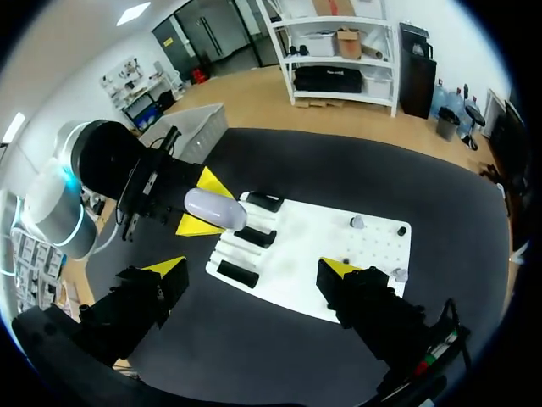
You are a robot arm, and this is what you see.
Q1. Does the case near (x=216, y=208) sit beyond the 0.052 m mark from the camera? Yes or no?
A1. Yes.

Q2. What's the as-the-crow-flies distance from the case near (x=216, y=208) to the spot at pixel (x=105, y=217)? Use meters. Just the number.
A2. 2.786

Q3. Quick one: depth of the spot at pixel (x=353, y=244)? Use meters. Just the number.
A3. 0.219

